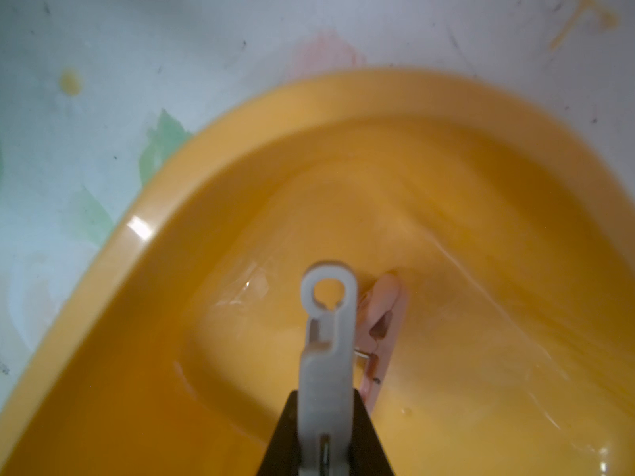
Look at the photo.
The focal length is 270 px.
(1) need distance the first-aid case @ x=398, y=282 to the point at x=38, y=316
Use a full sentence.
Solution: I can't answer that: there isn't a first-aid case in the photo.
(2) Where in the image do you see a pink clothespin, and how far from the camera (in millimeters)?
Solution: x=383, y=325, 112 mm
